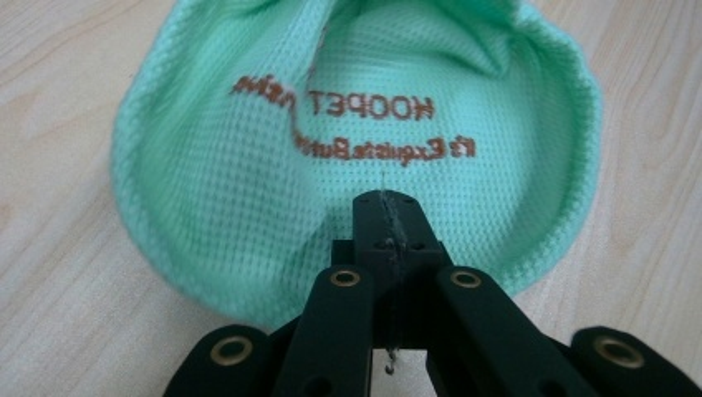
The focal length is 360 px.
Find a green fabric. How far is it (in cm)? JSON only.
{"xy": [442, 88], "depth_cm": 11.3}
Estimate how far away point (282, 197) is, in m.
0.091
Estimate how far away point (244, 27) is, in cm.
10.4
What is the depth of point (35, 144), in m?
0.108
